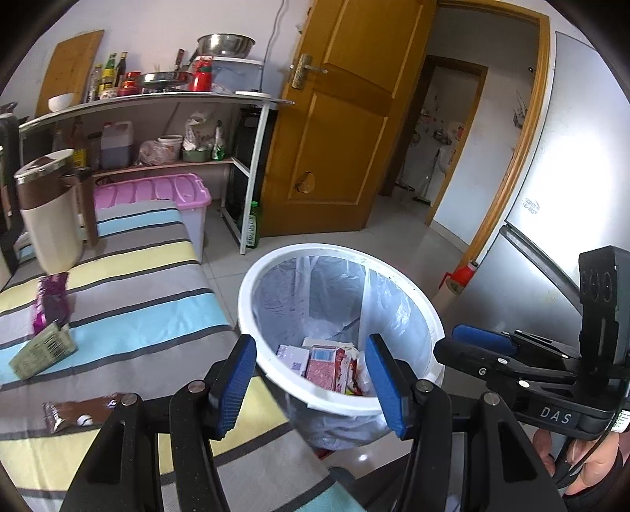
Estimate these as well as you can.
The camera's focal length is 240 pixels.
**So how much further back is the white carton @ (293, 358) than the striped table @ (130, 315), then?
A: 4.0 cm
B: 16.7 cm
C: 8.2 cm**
C

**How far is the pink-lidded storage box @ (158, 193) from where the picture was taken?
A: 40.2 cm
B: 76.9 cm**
B

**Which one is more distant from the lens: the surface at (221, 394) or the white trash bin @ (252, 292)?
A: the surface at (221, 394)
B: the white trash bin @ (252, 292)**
B

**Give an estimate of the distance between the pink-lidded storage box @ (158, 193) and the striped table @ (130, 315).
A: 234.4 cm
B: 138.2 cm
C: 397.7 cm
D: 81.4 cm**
D

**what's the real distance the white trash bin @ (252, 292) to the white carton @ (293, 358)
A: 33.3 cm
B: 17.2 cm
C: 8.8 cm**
C

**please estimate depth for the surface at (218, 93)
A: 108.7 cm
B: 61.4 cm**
B

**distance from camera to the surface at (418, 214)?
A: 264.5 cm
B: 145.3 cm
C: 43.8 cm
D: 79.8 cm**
A

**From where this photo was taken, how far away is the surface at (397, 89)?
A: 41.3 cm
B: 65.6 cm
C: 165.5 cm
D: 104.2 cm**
D

